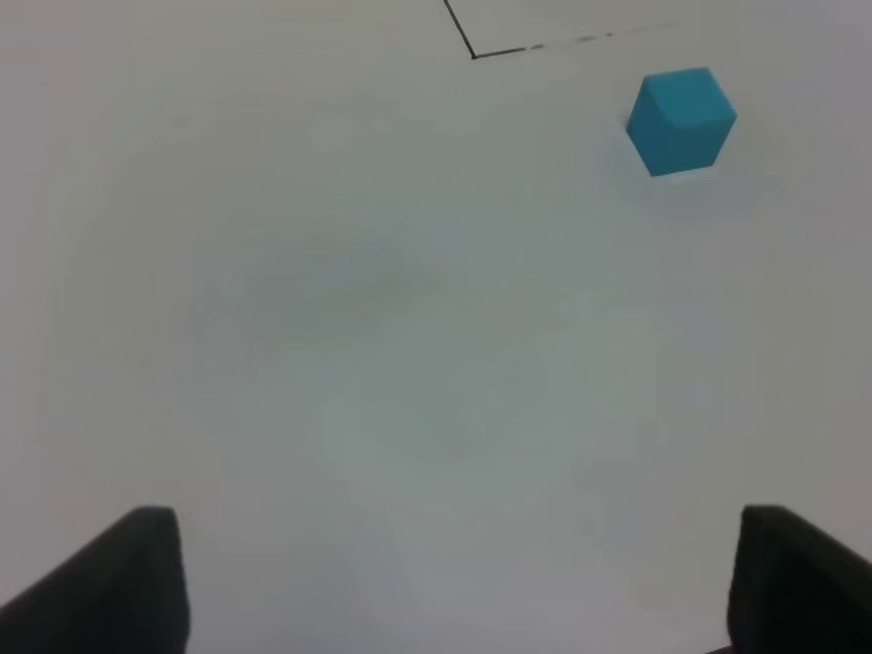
<question>the small cyan-blue plain cube broader than 13 centimeters
Write 1 for yes and 0 for no.</question>
<answer>0</answer>
<question>Tell me the distance from the viewpoint to the small cyan-blue plain cube.</question>
<answer>Around 43.7 centimeters.</answer>
